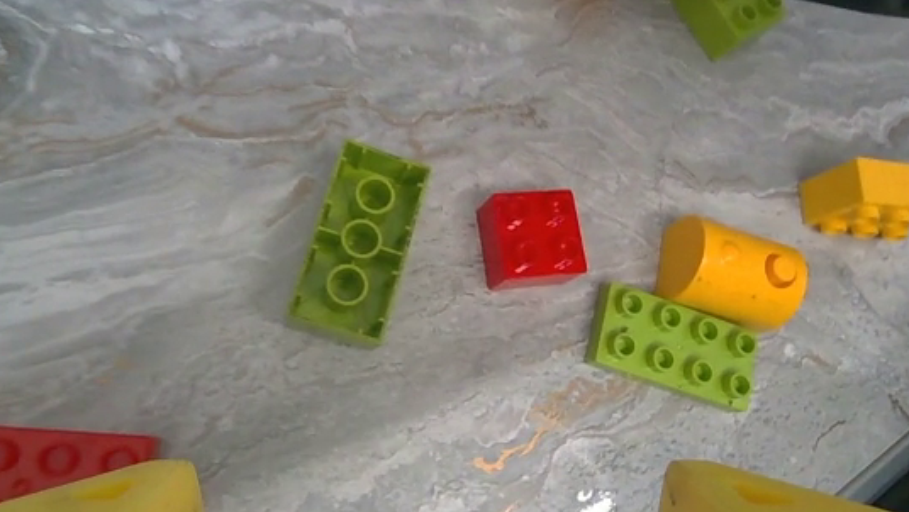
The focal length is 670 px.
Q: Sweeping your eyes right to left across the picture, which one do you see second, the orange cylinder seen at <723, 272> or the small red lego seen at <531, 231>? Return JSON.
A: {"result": "the small red lego"}
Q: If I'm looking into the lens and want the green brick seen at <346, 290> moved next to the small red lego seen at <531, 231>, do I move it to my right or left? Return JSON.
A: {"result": "left"}
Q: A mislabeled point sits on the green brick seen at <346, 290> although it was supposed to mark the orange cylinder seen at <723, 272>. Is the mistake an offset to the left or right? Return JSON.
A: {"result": "left"}
